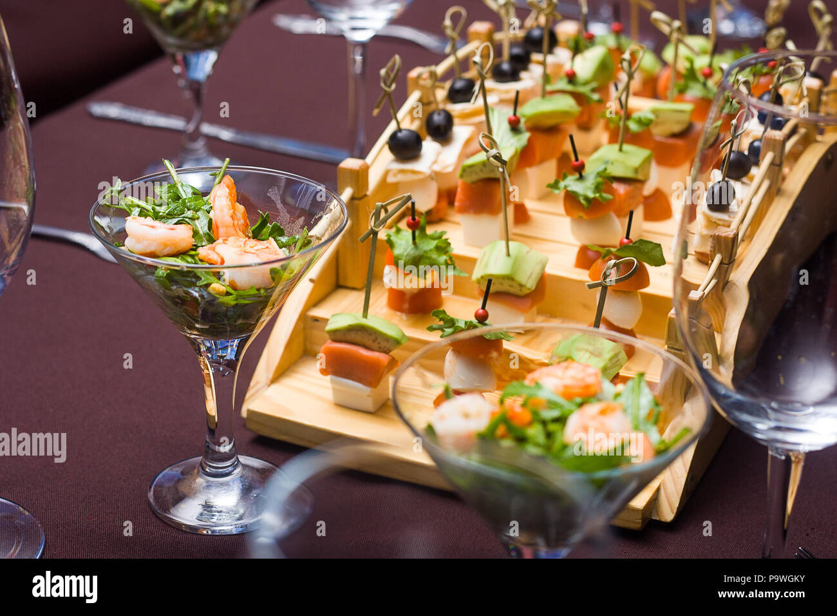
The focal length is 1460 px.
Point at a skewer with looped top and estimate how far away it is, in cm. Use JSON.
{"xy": [503, 178], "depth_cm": 73.0}
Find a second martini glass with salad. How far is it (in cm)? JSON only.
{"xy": [217, 303], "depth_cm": 62.7}
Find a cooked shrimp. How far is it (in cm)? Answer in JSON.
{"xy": [607, 432], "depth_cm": 51.3}
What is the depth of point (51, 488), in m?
0.681
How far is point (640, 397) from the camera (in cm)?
54.8
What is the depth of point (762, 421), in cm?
52.5
